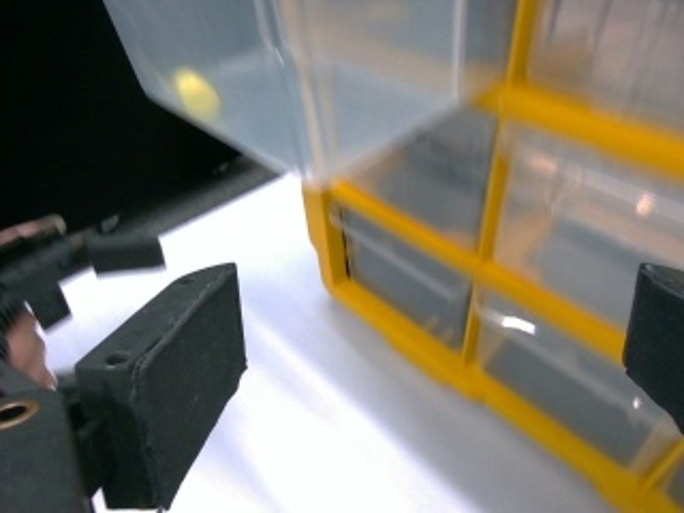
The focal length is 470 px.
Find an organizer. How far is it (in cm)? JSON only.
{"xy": [308, 80], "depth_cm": 12.7}
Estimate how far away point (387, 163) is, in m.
0.267
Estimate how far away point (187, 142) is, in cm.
131.5
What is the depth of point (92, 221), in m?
1.262
